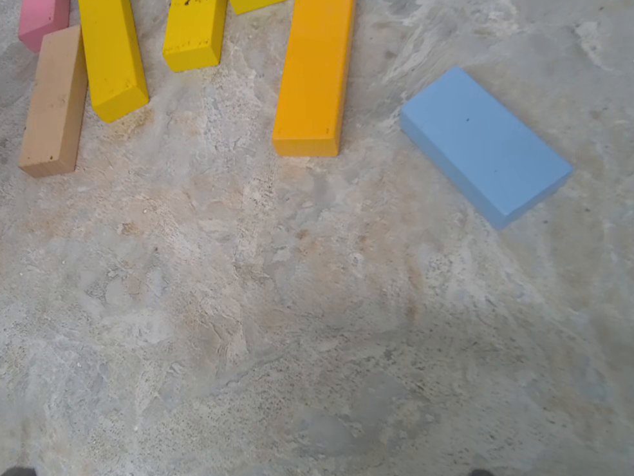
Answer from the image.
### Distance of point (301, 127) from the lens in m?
0.201

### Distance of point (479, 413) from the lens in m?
0.167

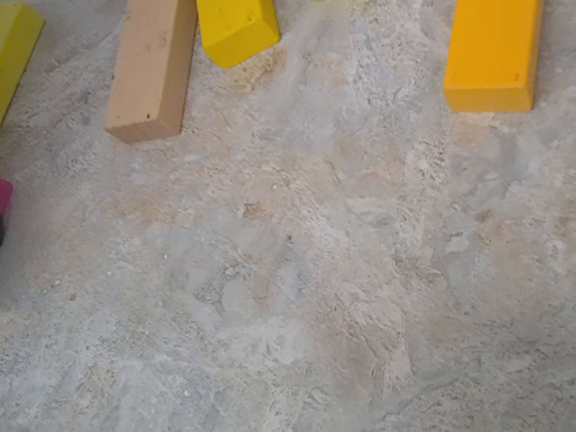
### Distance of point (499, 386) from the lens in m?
0.167

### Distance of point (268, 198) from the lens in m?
0.237

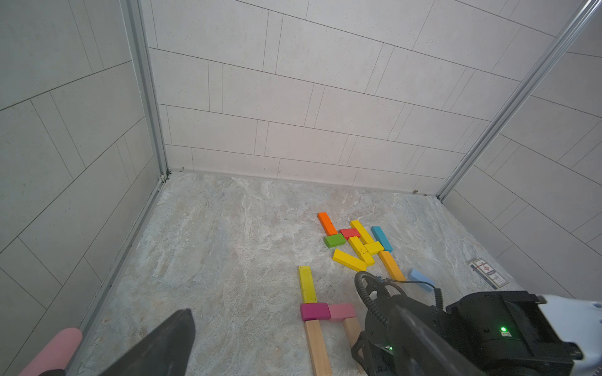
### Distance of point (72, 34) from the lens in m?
0.341

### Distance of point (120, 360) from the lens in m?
0.061

